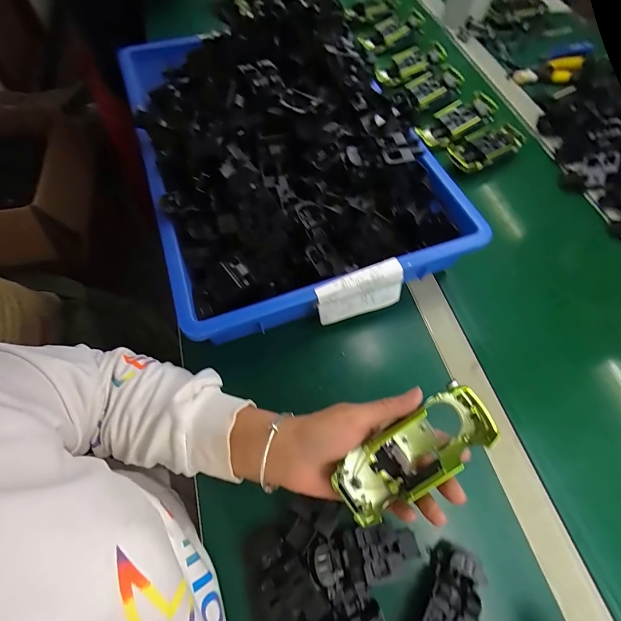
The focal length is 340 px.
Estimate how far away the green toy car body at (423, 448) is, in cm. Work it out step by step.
Opposite edges: (344, 502), (484, 407)
True size: about 14.1 cm
Size in pixels = sqrt((484 - 344)^2 + (502 - 407)^2) = 169 px
Distance = focal length * true size / size in pixels = 340 * 14.1 / 169 = 28.4 cm
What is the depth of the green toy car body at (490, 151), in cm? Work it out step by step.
Opposite edges: (452, 163), (518, 129)
True size: about 12.1 cm
Size in pixels = sqrt((518 - 452)^2 + (163 - 129)^2) = 74 px
Distance = focal length * true size / size in pixels = 340 * 12.1 / 74 = 55.6 cm
